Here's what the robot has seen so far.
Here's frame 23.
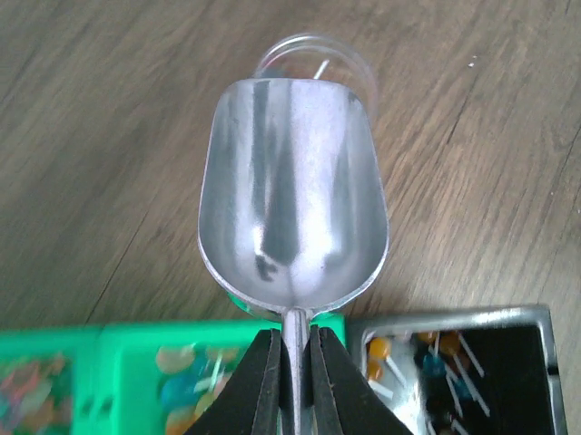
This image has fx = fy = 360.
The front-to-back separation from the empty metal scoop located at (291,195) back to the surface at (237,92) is 2.1 centimeters.
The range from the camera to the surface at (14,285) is 24.1 centimeters.
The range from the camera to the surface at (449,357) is 25.7 centimeters.
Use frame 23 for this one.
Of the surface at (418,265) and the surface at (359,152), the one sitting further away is the surface at (418,265).
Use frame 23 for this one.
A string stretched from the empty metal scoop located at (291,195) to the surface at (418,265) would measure 19.0 centimeters.
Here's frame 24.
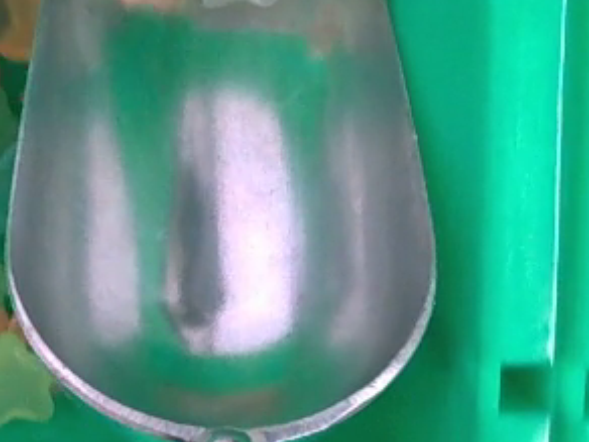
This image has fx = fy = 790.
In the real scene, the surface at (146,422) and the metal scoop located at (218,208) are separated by 3.5 centimeters, point to point.
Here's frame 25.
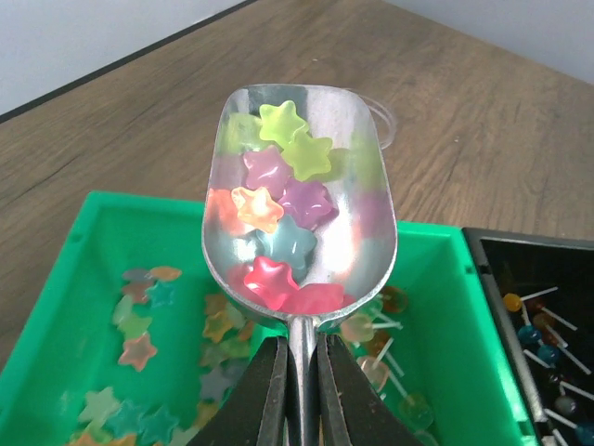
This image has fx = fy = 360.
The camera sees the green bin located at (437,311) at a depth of 24.9 centimeters.
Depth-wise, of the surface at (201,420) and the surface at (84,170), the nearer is the surface at (201,420).
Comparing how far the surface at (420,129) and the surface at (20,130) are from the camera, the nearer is the surface at (20,130).
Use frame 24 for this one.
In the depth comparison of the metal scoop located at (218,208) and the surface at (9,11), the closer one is the metal scoop located at (218,208).
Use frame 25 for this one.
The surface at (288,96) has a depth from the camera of 14.7 centimeters.
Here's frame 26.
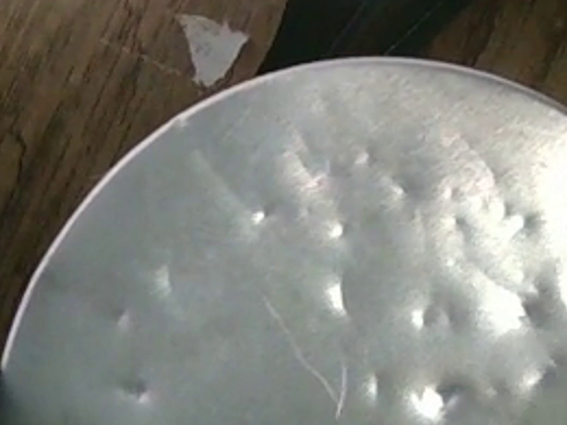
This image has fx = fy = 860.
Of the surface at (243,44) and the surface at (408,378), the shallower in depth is the surface at (408,378).
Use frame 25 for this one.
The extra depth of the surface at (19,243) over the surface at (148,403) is 5.6 centimeters.
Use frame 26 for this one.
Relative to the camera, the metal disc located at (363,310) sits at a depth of 9.2 centimeters.
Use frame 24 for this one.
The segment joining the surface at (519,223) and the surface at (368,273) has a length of 2.1 centimeters.
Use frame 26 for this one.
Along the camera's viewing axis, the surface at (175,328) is 9.4 centimeters out.
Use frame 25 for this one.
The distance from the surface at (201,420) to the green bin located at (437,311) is 16.7 centimeters.
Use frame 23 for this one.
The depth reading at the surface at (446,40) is 31.6 centimeters.
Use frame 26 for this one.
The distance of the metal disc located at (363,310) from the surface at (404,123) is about 2.1 centimeters.
